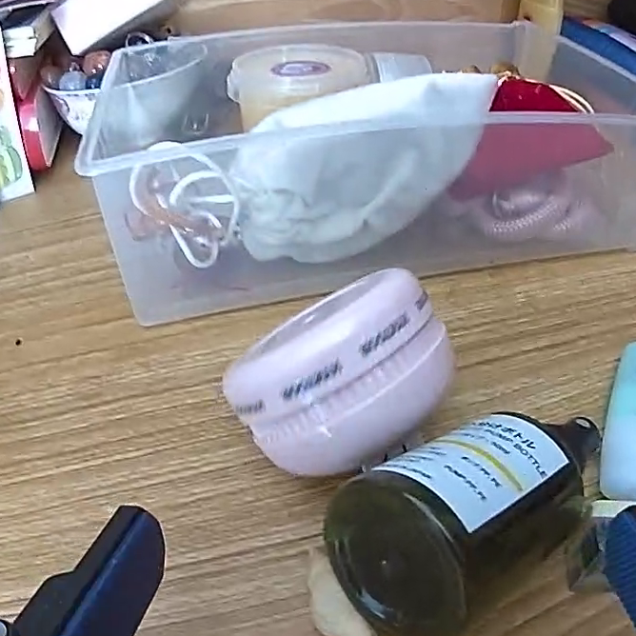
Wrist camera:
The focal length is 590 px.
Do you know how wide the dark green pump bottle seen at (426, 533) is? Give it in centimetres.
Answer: 3.4
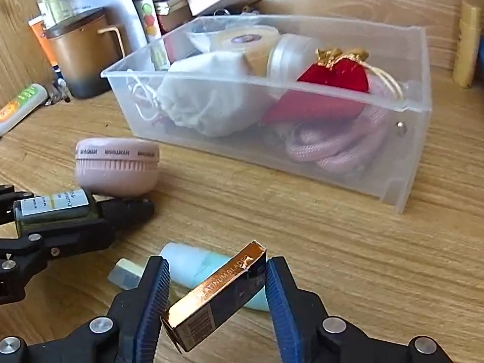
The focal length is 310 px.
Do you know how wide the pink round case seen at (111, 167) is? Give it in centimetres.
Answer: 3.9
